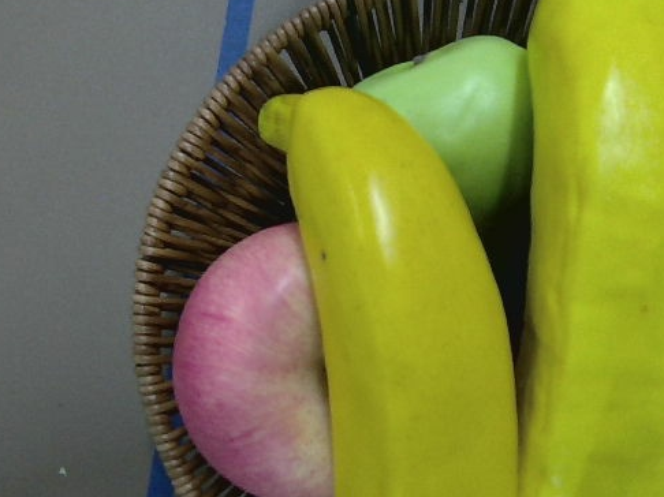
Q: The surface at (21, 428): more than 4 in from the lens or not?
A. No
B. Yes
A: B.
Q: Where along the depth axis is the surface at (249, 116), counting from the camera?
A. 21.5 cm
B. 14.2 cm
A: A.
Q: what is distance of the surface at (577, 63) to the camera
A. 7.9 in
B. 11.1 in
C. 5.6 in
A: C.
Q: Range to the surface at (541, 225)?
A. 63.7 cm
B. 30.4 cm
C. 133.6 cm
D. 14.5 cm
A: D.
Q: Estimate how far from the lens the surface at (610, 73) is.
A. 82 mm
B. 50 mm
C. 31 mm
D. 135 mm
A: D.
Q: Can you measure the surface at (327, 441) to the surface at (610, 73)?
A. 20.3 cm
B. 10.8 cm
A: B.
